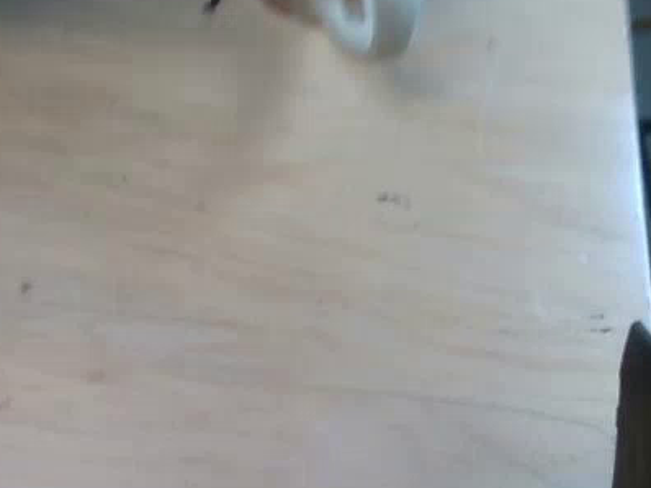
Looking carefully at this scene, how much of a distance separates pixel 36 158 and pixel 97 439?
0.103m

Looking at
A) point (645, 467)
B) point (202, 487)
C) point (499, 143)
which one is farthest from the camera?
point (499, 143)

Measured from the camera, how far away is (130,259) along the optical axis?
33.5cm

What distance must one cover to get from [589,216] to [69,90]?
19.3 centimetres

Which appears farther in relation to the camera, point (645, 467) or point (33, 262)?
point (33, 262)

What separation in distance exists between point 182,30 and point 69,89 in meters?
0.049

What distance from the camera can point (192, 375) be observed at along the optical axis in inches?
12.63

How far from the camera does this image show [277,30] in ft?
1.248

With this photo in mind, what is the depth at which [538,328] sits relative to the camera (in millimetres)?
343

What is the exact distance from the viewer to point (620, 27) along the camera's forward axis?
0.402m

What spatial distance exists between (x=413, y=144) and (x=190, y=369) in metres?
0.117

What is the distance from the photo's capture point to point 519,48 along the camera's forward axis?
1.284 ft

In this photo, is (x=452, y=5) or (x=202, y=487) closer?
(x=202, y=487)

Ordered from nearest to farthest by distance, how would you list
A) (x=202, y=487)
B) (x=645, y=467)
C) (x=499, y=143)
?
(x=645, y=467), (x=202, y=487), (x=499, y=143)

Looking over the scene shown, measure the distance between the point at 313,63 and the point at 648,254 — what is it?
0.459 feet

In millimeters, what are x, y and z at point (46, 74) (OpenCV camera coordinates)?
(-101, -62, 360)

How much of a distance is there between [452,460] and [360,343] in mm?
47

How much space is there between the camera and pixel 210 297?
333mm

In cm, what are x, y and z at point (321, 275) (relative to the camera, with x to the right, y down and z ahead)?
(-0.1, 1.1, 34.1)

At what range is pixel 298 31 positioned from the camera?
381 millimetres

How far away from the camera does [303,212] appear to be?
350 millimetres

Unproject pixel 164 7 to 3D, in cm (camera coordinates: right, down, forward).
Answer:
(-6.1, -9.0, 37.8)
